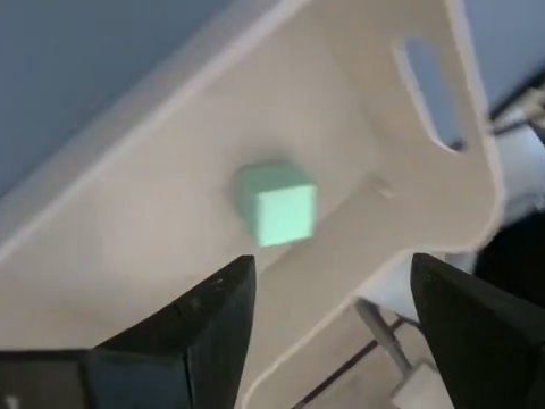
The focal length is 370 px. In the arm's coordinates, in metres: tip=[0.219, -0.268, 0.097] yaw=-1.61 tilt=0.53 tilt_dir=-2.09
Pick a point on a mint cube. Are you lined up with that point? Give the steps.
Mint cube: at (274, 205)
Spot straight below the gripper: (226, 149)
Error right in the image ≈ 0.013 m
Error up in the image ≈ -0.022 m
Image right, in the arm's axes = (cos(yaw), sin(yaw)) = (cos(-1.61), sin(-1.61)) = (-0.039, -0.999)
Image up, in the arm's axes = (-sin(yaw), cos(yaw)) = (0.999, -0.039)
Move = error right × image right + error up × image up = 0.013 × (-0.039, -0.999) + (-0.022) × (0.999, -0.039) = (-0.022, -0.012) m
Target = tip + move = (0.219, -0.268) + (-0.022, -0.012) = (0.197, -0.280) m
Distance to move = √((-0.022)² + (-0.012)²) = 0.025 m
Lined up (within 0.02 m)? 0.025 ≥ 0.02, so no
